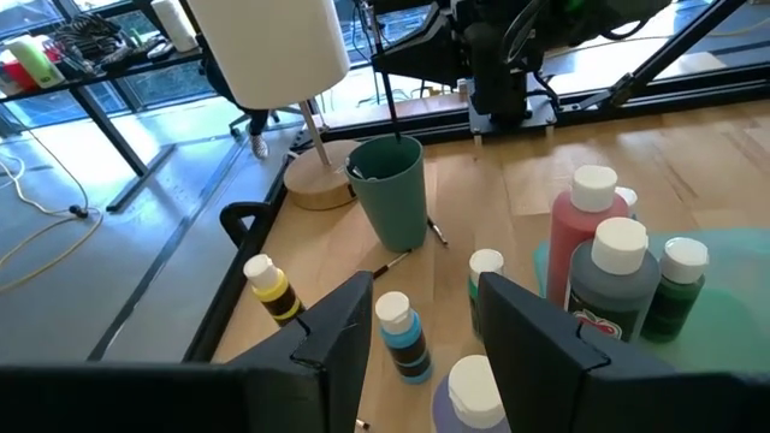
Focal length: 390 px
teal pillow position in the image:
no teal pillow in this image
can see the yellow bottle:
yes
